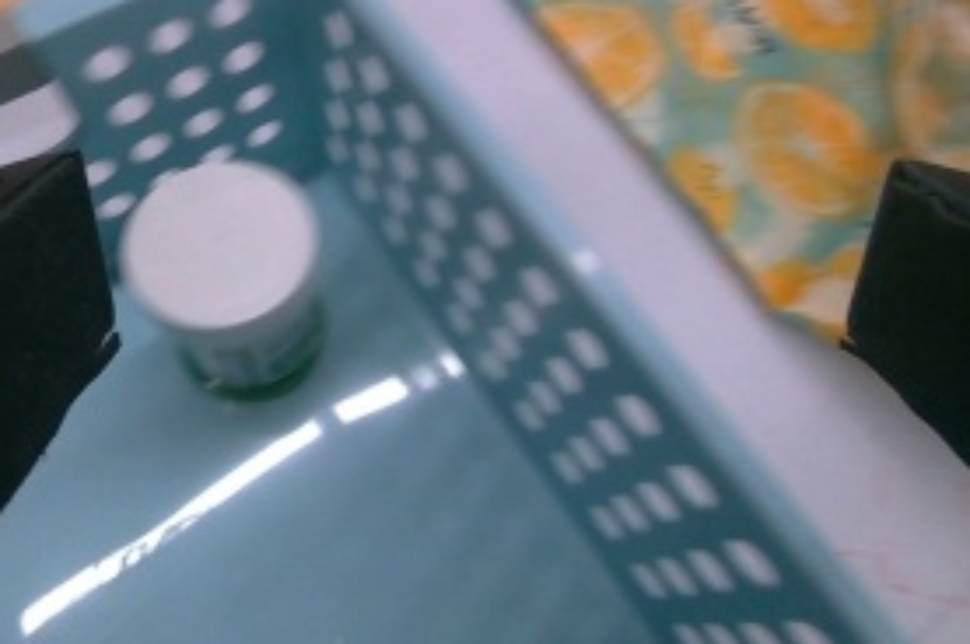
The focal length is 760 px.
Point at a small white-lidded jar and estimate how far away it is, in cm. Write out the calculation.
Pixel: (225, 267)
Edge pixels: (124, 276), (316, 276)
Apparent span = 316 - 124 = 192 px
Physical span ≈ 4.0 cm
Distance = focal length * physical span / apparent span = 760 * 4.0 / 192 = 15.8 cm
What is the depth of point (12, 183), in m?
0.076
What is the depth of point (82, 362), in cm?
8.3
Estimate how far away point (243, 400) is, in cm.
20.1
